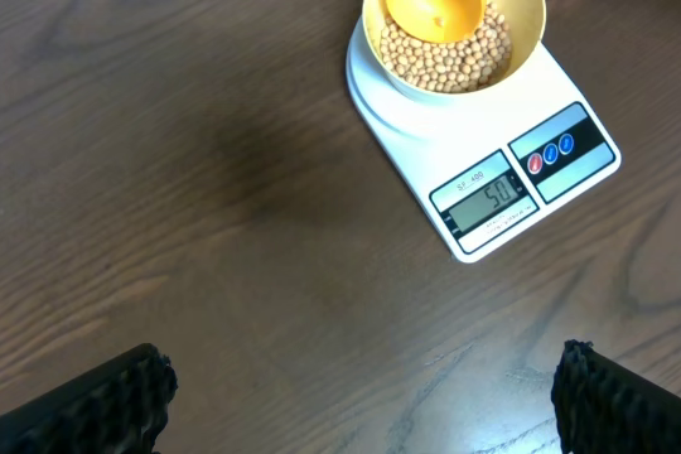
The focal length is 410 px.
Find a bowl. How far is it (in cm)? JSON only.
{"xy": [532, 27], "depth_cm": 27.5}
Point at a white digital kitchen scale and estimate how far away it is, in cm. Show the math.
Pixel: (498, 158)
Edges: (391, 159), (551, 54)
Apparent span = √((551 - 391)² + (159 - 54)²) = 191 px
True span ≈ 15.2 cm
Distance from the camera = focal length · true span / apparent span = 410 · 15.2 / 191 = 32.6 cm
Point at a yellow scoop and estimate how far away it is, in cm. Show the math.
Pixel: (440, 20)
Edges: (395, 21), (482, 21)
Apparent span = 482 - 395 = 87 px
True span ≈ 6.0 cm
Distance from the camera = focal length · true span / apparent span = 410 · 6.0 / 87 = 28.3 cm
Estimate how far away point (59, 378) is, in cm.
31.9
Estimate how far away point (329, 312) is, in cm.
31.9
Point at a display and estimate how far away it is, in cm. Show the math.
Pixel: (496, 194)
Edges: (454, 221), (511, 186)
Apparent span = √((511 - 454)² + (221 - 186)²) = 67 px
True span ≈ 5.2 cm
Distance from the camera = focal length · true span / apparent span = 410 · 5.2 / 67 = 31.8 cm
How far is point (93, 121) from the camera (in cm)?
35.7
